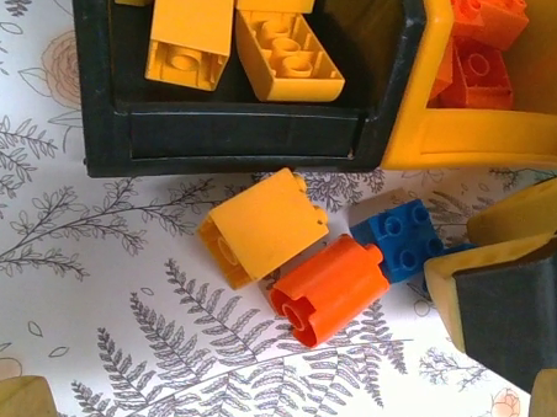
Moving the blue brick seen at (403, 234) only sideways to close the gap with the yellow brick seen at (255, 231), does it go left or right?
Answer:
left
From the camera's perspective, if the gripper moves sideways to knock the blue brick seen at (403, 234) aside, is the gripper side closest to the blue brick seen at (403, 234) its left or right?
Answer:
right
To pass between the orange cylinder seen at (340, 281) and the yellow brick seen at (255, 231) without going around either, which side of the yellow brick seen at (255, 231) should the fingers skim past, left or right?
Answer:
right
